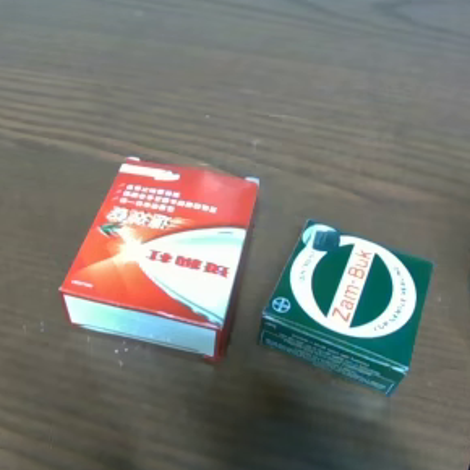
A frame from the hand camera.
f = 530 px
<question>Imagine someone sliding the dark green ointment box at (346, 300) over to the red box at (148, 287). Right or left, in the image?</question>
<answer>left</answer>
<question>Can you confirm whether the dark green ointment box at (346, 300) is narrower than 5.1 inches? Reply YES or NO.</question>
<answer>YES</answer>
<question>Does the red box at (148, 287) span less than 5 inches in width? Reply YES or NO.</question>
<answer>YES</answer>
